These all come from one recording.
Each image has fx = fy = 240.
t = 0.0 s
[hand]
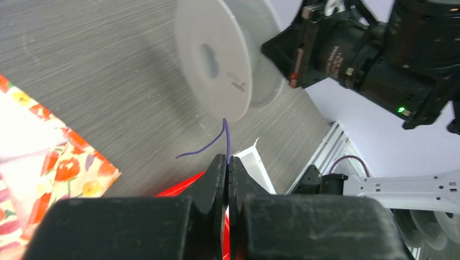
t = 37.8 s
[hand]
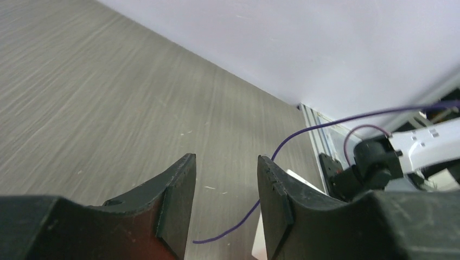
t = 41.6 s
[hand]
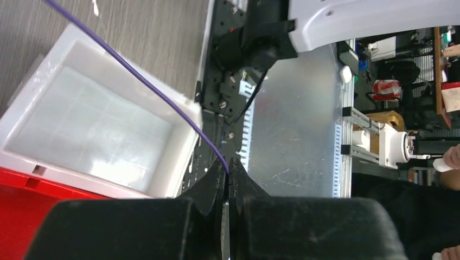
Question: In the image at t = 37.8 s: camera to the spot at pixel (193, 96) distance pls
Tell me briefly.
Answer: Roughly 49.1 centimetres.

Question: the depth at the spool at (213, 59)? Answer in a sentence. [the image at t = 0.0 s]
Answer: It's roughly 34.2 centimetres from the lens.

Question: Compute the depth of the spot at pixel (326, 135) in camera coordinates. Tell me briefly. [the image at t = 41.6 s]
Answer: Around 62.7 centimetres.

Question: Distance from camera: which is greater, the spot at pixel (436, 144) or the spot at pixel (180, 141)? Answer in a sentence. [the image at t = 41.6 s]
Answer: That would be the spot at pixel (436, 144).

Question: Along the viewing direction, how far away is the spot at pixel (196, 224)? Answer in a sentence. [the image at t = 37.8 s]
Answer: That's 31.2 centimetres.

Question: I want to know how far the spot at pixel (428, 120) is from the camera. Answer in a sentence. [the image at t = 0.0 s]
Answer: It's about 19.9 centimetres away.

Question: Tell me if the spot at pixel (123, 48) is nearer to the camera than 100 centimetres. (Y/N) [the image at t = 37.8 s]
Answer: Y

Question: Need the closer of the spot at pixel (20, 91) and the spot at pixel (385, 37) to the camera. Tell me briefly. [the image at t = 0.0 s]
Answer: Going with the spot at pixel (385, 37).

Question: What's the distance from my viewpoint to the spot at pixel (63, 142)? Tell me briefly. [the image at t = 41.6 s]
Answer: Looks like 24.6 centimetres.

